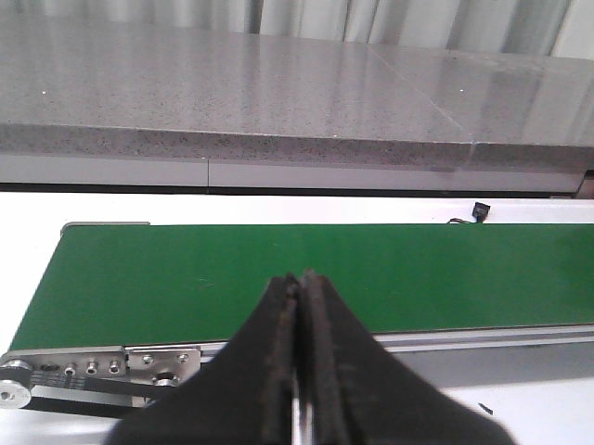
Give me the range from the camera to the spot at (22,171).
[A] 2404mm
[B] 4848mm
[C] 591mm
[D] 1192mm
C
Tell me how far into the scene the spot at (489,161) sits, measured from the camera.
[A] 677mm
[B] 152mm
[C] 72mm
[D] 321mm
A
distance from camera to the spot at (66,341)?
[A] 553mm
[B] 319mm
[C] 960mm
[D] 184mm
B
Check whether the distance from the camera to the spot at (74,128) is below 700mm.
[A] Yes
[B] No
A
